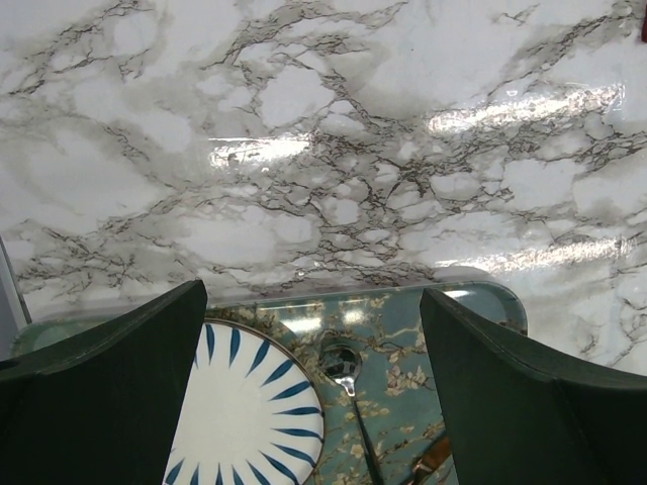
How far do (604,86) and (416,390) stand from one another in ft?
0.954

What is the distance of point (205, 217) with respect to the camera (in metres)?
0.327

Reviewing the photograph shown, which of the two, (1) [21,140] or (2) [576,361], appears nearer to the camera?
(2) [576,361]

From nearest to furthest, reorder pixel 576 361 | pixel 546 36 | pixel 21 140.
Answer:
pixel 576 361 → pixel 546 36 → pixel 21 140

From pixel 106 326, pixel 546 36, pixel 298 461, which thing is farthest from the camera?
pixel 298 461

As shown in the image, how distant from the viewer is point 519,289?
1.116 feet

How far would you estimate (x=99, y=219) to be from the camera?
0.329m

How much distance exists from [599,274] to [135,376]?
0.369 metres

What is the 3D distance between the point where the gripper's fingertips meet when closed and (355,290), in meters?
0.193

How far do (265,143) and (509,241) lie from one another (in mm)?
216

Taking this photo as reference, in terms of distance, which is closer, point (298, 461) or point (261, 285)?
point (261, 285)

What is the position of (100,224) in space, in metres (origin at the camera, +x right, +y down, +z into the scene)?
(-0.189, -0.019, 0.330)

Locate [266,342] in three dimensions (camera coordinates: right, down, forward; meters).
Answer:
(-0.051, 0.080, 0.335)

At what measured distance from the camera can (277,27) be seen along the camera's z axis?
0.291 metres

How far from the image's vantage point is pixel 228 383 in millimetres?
349

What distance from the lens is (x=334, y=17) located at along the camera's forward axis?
0.289 meters

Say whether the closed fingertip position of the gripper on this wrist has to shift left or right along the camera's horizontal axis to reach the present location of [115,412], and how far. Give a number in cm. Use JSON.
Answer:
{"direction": "left", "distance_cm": 4.1}

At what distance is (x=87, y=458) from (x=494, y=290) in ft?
1.033

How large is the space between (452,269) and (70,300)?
1.099 ft

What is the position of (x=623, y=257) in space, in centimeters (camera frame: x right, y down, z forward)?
(25.2, 0.8, 33.2)

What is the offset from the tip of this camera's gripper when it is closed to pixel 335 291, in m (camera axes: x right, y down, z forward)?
(0.014, 0.019, 0.192)

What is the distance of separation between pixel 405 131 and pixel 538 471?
0.898ft

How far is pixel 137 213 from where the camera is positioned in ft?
1.073

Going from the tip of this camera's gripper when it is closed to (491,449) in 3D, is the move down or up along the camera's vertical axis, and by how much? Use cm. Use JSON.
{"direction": "down", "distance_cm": 2.5}

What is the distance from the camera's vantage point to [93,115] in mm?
308

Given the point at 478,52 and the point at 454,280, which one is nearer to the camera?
the point at 478,52

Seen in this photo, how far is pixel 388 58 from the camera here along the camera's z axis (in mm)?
296
